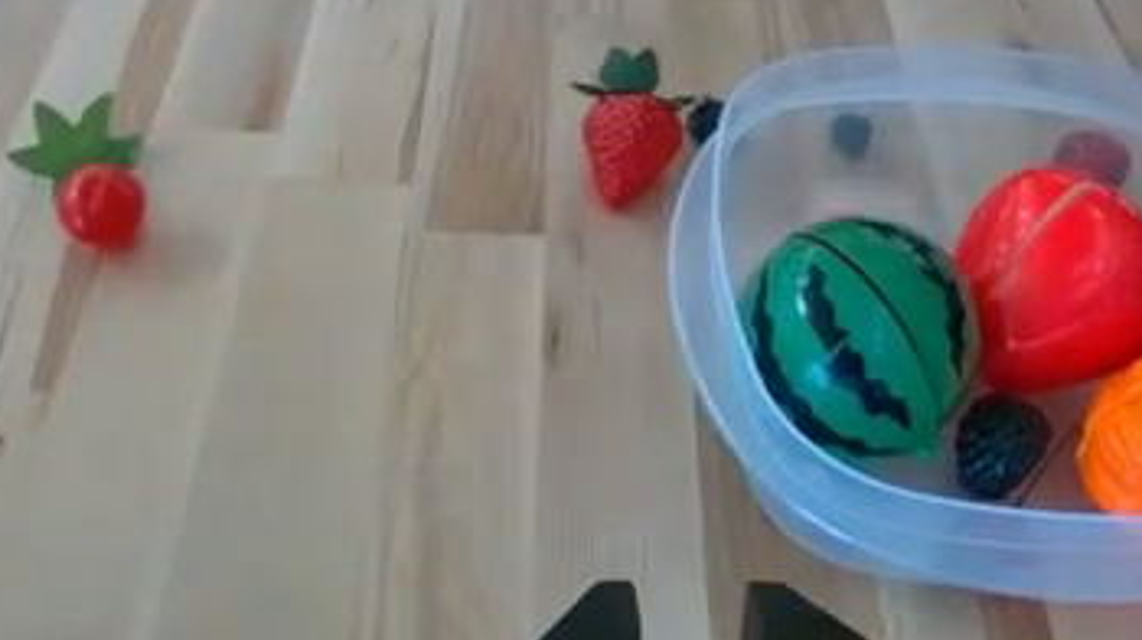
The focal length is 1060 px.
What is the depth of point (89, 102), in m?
0.357
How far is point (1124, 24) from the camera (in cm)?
41.6
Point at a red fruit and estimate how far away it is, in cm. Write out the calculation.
Pixel: (99, 197)
Opposite edges: (101, 164), (101, 249)
Apparent size = 249 - 164 = 85 px
Real size: about 2.5 cm
Depth = focal length * real size / apparent size = 1060 * 2.5 / 85 = 31.2 cm
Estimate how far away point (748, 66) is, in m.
0.390
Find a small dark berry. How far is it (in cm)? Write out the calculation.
Pixel: (1006, 432)
Opposite edges: (957, 448), (1045, 448)
Apparent size = 1045 - 957 = 88 px
Real size: about 2.2 cm
Depth = focal length * real size / apparent size = 1060 * 2.2 / 88 = 26.5 cm
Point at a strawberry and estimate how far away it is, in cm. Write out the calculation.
Pixel: (628, 122)
Opposite edges: (615, 49), (645, 190)
Apparent size = sqrt((645 - 615)^2 + (190 - 49)^2) = 144 px
Real size: about 4.6 cm
Depth = focal length * real size / apparent size = 1060 * 4.6 / 144 = 33.9 cm
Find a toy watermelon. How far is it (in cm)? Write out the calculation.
Pixel: (859, 324)
Opposite edges: (859, 220), (859, 455)
Apparent size = 455 - 220 = 235 px
Real size: about 5.6 cm
Depth = focal length * real size / apparent size = 1060 * 5.6 / 235 = 25.3 cm
